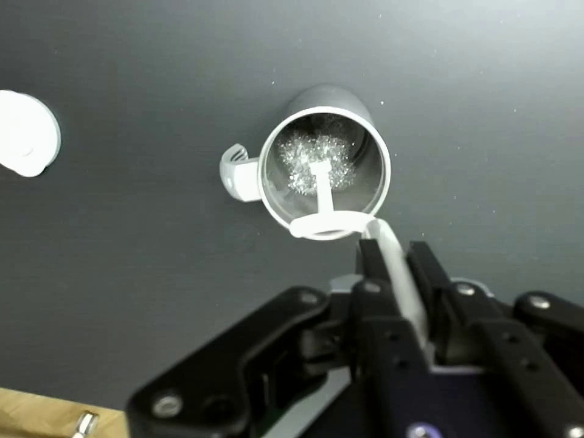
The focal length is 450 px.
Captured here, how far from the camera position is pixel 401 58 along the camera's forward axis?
0.470 m

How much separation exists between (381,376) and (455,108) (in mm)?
456

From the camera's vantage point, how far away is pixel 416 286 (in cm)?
14.8

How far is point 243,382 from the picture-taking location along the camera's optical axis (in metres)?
0.091

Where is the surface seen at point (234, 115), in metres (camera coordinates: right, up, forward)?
(-0.064, 0.116, 0.504)

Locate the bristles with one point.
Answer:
[297, 161]

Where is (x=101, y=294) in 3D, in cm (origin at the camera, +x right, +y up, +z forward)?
(-24.6, -9.8, 59.2)

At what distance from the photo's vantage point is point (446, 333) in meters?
0.123

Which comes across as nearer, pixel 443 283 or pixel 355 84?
pixel 443 283

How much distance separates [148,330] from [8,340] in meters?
0.194

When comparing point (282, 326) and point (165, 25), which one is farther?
point (165, 25)

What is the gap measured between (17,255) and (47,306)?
0.250 feet

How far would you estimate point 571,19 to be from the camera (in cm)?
44.5

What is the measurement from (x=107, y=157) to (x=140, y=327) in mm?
229

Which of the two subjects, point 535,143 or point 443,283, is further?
point 535,143

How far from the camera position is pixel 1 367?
2.102 ft

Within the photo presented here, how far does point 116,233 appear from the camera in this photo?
1.848 feet

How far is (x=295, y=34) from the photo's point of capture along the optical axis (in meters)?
0.472
